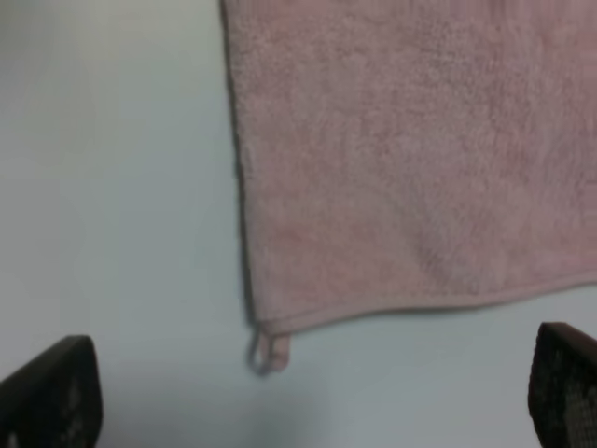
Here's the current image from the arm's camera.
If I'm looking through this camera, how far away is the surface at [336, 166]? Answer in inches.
Approximately 9.2 inches.
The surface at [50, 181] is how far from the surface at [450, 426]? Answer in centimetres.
Just about 22.0 centimetres.
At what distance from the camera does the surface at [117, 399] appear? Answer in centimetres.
Approximately 24.8 centimetres.
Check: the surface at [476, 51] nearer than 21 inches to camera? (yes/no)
yes
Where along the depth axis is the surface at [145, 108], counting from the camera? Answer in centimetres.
It's about 22.1 centimetres away.
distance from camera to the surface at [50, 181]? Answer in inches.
Around 8.7 inches.
